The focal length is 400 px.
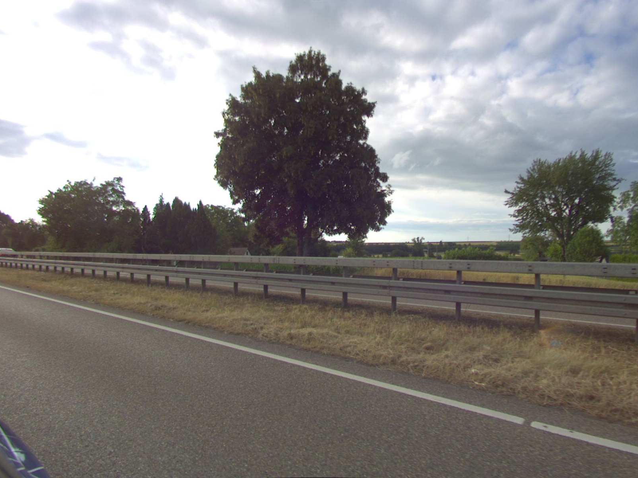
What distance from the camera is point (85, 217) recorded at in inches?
1954

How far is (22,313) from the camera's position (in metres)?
8.75

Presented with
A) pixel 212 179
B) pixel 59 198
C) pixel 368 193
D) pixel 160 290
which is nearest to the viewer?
pixel 160 290

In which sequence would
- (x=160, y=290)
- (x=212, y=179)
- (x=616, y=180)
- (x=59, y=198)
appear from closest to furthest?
(x=160, y=290) → (x=212, y=179) → (x=616, y=180) → (x=59, y=198)

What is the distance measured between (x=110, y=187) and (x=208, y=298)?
4789 cm

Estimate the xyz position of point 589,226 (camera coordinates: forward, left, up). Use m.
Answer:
(41.09, -27.96, 1.21)

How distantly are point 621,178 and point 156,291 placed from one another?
57.2 metres

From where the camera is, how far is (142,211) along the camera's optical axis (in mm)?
59485

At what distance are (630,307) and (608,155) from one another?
55.9 m

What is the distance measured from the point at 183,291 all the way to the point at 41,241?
70.4 meters

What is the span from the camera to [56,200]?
175 feet

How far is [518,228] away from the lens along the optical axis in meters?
54.7

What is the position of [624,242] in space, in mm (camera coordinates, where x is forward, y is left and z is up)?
(59173, -45306, -576)

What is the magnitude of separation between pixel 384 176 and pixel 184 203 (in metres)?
32.1

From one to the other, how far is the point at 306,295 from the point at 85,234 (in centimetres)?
5091

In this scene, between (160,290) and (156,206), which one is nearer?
(160,290)

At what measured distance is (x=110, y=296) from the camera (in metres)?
11.5

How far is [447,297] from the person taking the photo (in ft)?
23.4

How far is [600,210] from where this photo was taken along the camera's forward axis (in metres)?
46.9

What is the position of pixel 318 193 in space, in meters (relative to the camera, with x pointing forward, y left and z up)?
(21.50, 0.04, 2.41)

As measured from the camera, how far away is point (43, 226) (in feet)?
186

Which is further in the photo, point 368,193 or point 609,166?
point 609,166

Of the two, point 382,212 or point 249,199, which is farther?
point 249,199
